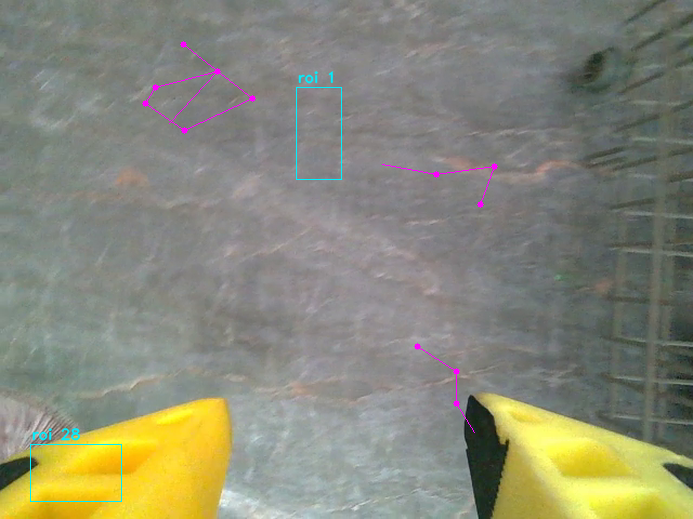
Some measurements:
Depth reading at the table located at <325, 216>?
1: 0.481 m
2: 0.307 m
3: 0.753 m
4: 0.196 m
2
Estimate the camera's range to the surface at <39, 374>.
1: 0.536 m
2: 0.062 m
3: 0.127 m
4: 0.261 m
4
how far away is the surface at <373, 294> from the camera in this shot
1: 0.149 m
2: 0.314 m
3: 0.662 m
2
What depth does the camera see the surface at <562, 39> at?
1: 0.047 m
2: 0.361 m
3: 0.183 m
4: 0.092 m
2
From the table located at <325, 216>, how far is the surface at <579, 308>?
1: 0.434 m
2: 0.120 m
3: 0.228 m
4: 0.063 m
3
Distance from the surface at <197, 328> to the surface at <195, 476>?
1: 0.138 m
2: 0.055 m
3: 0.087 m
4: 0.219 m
4
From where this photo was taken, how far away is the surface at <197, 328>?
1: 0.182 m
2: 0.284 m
2
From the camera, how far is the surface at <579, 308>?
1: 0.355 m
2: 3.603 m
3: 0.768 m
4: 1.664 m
1
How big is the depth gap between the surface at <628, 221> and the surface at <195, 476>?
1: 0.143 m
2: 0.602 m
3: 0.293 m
3
